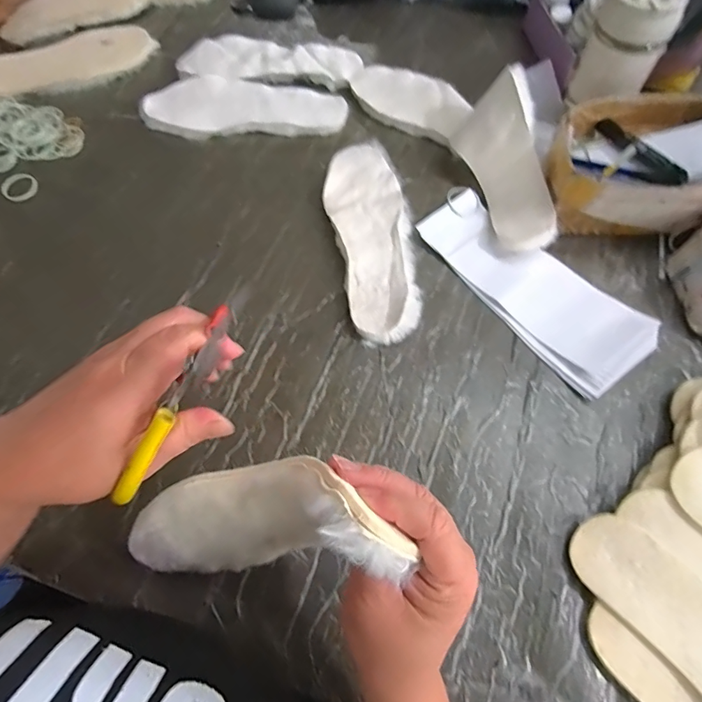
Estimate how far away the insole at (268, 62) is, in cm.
66.6
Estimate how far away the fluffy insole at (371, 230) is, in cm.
52.3
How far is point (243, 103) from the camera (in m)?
0.612
